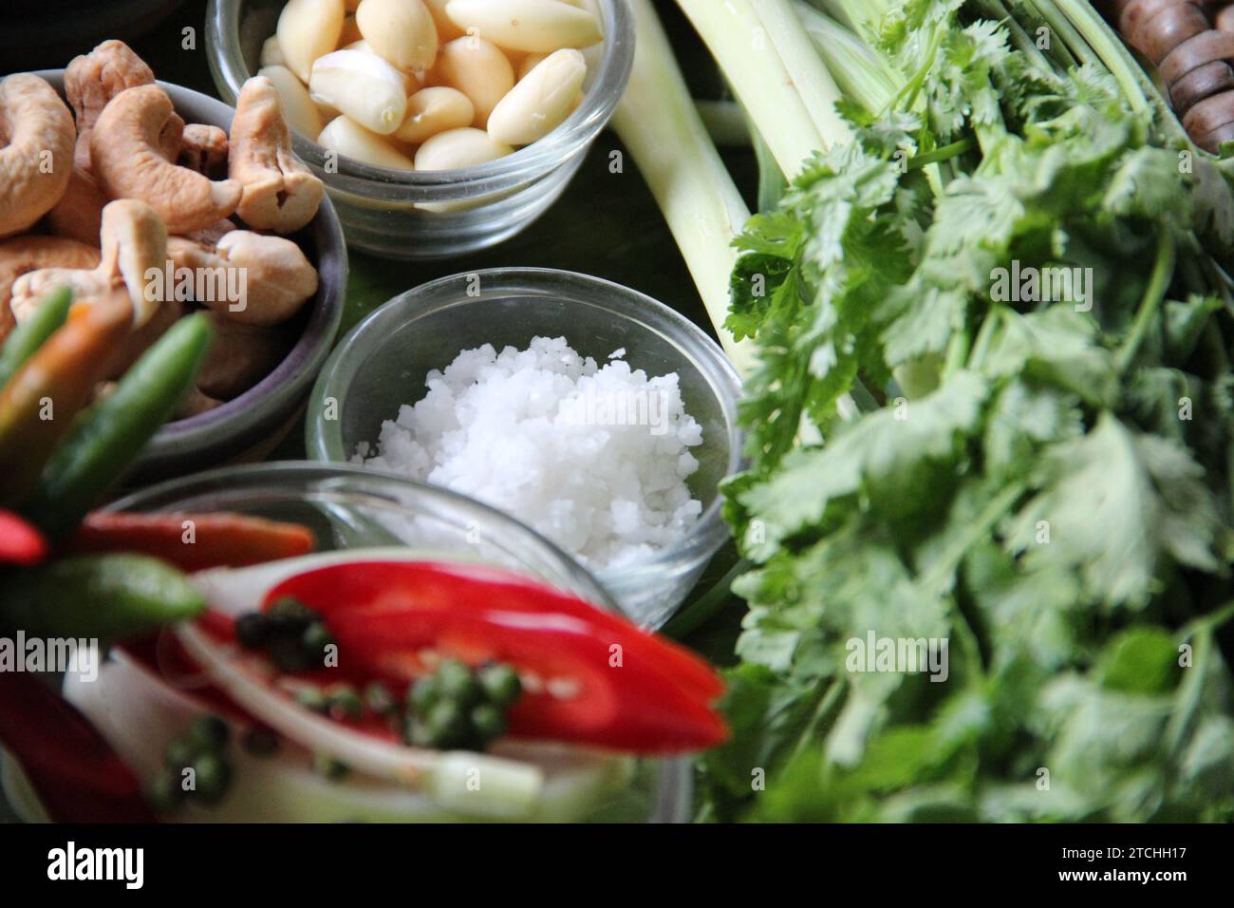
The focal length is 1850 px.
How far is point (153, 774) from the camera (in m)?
0.26
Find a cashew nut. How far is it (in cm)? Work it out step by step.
Position in the image: (114, 267)
Edge pixels: (12, 312), (165, 234)
Size in the image = sqrt((165 - 12)**2 + (312 - 234)**2) = 172 px
Actual size ~ 2.7 cm
Distance from the camera = focal length * actual size / size in the image = 1850 * 2.7 / 172 = 29.0 cm
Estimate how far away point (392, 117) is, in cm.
34.9
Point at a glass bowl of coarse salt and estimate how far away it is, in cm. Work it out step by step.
Position in the image: (547, 416)
Edge pixels: (346, 339), (717, 483)
Size in the image = sqrt((717 - 346)**2 + (483 - 339)**2) = 398 px
Actual size ~ 7.3 cm
Distance from the camera = focal length * actual size / size in the image = 1850 * 7.3 / 398 = 33.9 cm
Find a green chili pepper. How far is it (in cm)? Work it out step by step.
Position in the image: (119, 427)
Edge pixels: (37, 524), (205, 319)
Size in the image = sqrt((205 - 37)**2 + (524 - 319)**2) = 265 px
Actual size ~ 3.6 cm
Distance from the camera = focal length * actual size / size in the image = 1850 * 3.6 / 265 = 25.1 cm
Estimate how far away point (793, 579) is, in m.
0.28
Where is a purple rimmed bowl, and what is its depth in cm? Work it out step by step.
Position in the image: (275, 388)
Edge pixels: (231, 110), (246, 459)
Size in the image = sqrt((246 - 231)**2 + (459 - 110)**2) = 349 px
Actual size ~ 5.8 cm
Distance from the camera = focal length * actual size / size in the image = 1850 * 5.8 / 349 = 30.7 cm
